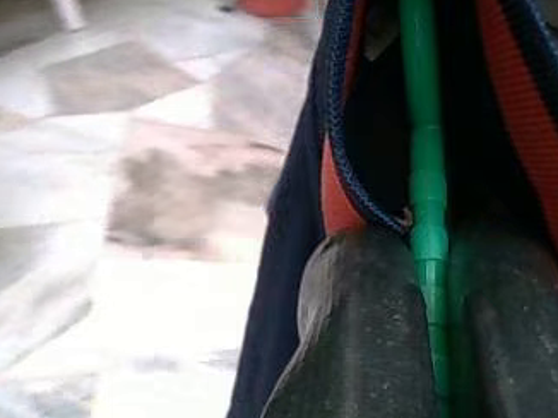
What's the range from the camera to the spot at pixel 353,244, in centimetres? 8.3cm
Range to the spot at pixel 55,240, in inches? 47.9in
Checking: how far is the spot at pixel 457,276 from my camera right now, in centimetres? 7.9cm
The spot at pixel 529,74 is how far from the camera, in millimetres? 75mm
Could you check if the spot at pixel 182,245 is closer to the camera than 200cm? yes
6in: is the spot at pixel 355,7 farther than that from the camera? no
